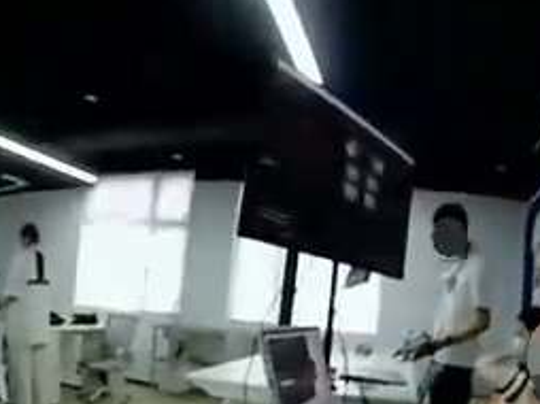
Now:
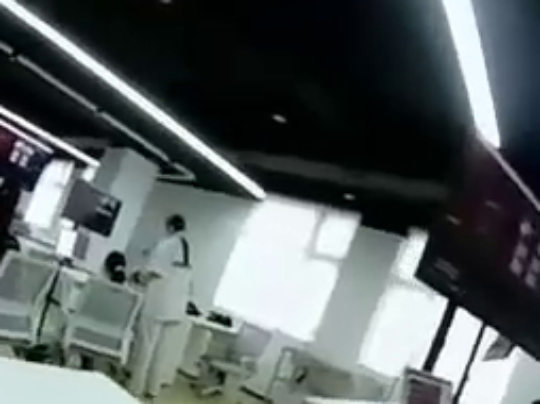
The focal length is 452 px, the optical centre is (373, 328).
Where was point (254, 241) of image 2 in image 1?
[97, 228]
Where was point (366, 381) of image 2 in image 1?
[241, 335]
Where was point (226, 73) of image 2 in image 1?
[31, 68]
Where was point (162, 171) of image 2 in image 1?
out of view
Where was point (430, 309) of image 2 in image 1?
hidden
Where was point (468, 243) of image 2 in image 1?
[295, 182]
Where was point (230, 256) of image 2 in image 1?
[78, 250]
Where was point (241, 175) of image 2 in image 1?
[70, 167]
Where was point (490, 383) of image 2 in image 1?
[360, 307]
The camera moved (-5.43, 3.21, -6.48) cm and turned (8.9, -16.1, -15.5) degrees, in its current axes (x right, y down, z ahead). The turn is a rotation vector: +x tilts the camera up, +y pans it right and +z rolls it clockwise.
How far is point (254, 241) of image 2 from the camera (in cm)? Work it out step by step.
Match in image 1: (97, 228)
Lens distortion: too large to triangulate
Estimated depth ≈ 576.2 cm
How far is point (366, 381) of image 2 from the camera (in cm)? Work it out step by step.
Match in image 1: (241, 335)
Lens distortion: small
With the camera's turn undone = (241, 335) rotated by (-8.9, 16.1, 15.5) degrees = (363, 386)
Disparity in y = 386 - 381 = 5 px, too small to triangulate
Estimated depth ≈ 496.2 cm
